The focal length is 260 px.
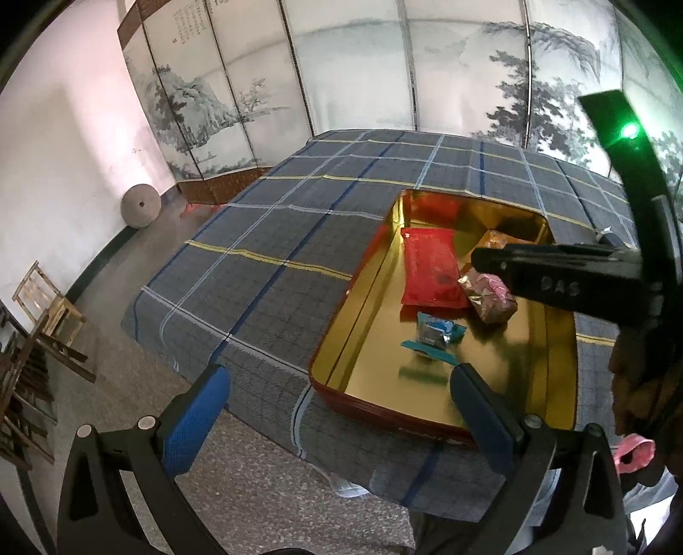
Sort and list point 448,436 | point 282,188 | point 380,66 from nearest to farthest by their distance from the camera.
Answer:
point 448,436 < point 282,188 < point 380,66

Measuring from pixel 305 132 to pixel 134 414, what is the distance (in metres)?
1.594

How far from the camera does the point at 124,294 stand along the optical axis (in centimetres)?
147.1

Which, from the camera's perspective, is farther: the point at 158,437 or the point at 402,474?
the point at 402,474

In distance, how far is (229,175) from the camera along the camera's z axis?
156.3 centimetres

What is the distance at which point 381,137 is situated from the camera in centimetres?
57.9

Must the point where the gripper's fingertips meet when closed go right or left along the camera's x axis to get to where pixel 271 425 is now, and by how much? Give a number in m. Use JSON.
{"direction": "left", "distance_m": 0.056}

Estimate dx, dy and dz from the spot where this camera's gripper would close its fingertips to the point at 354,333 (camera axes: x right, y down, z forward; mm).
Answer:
(12, 1, 86)

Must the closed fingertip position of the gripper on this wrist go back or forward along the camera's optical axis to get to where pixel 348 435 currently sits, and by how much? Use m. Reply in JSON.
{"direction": "forward", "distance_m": 0.037}

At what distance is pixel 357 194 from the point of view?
0.386 m

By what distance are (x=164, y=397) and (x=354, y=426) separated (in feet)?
3.649

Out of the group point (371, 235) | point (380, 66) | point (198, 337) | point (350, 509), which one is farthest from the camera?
point (380, 66)

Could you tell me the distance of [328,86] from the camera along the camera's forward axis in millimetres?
923

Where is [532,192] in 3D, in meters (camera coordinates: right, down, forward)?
(0.326, -0.166, 0.336)

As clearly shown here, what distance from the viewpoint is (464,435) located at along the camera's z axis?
0.117 m

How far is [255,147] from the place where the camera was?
135.8 cm

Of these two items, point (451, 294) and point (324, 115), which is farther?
point (324, 115)

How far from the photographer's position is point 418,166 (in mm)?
428

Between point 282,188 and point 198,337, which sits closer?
point 198,337

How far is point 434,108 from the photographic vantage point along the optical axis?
2.824 ft

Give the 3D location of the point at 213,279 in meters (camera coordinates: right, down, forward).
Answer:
(-0.162, -0.013, 0.306)

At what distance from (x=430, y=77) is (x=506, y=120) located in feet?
1.158

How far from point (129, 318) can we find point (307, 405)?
1.127ft

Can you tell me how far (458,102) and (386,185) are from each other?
0.825m

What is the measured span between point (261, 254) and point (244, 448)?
2.354ft

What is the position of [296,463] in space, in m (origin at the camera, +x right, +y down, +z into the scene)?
(-0.134, 0.527, 0.664)

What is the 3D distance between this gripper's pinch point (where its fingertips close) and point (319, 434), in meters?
0.085
